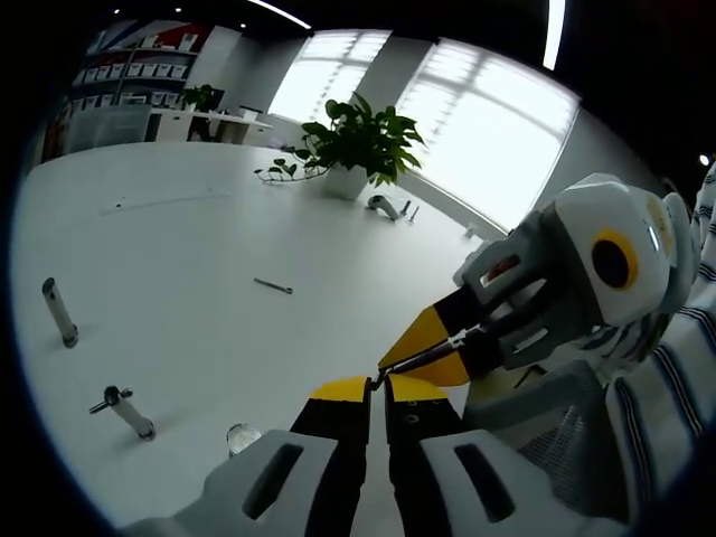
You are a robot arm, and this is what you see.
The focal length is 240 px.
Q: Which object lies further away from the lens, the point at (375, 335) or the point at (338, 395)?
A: Between the point at (375, 335) and the point at (338, 395), the object deeper in the scene is the point at (375, 335).
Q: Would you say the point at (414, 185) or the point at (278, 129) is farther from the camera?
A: Between the point at (414, 185) and the point at (278, 129), the one lying at greater depth is the point at (278, 129).
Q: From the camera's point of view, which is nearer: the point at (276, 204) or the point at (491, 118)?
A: Of the point at (276, 204) and the point at (491, 118), the shallower in depth is the point at (276, 204).
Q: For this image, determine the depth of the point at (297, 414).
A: The depth of the point at (297, 414) is 165 millimetres.
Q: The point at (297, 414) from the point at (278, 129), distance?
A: Measured in 3D, the distance from the point at (297, 414) to the point at (278, 129) is 3951 millimetres.
